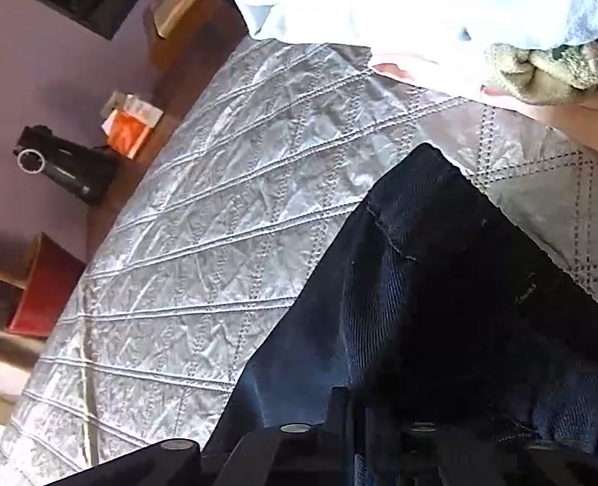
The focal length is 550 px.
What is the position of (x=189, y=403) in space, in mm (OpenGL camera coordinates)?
(-67, -94, -315)

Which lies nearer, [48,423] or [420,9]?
[420,9]

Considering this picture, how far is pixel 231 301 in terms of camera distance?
0.32m

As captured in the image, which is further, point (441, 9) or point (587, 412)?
point (441, 9)

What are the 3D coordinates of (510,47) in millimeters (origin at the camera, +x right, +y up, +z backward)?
(60, 58, -146)

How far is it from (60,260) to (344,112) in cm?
103.9

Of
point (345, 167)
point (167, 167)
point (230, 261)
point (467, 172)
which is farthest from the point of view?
point (167, 167)

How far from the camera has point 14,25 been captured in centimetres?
116.4

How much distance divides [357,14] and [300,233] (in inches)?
5.39

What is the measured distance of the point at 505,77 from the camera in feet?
0.50

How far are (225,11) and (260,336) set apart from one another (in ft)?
2.64

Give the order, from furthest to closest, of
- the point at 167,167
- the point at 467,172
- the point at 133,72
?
the point at 133,72 > the point at 167,167 > the point at 467,172

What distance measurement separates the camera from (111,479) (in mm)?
76

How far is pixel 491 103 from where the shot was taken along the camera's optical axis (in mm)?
216

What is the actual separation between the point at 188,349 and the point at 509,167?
0.23m

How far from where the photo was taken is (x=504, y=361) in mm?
137

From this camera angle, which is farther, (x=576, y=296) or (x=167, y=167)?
(x=167, y=167)

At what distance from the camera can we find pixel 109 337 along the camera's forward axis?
18.26 inches

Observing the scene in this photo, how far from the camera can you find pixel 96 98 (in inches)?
52.73

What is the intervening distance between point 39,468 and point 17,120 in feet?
3.52

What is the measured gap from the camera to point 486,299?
14.5 cm

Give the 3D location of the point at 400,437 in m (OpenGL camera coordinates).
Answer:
(0.019, -0.036, -0.097)

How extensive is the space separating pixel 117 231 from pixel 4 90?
97.9cm
